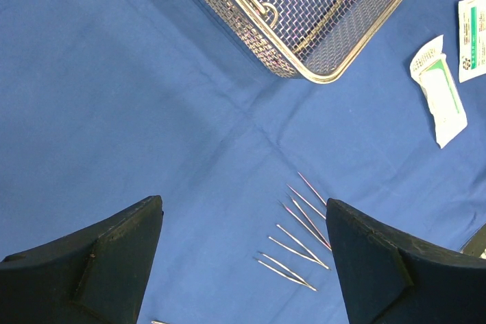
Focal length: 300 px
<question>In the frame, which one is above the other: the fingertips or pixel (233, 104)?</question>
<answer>Pixel (233, 104)</answer>
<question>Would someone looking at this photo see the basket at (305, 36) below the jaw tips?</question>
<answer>No</answer>
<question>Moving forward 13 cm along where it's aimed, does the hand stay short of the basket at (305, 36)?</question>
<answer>Yes</answer>
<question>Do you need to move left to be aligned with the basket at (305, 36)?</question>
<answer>No</answer>
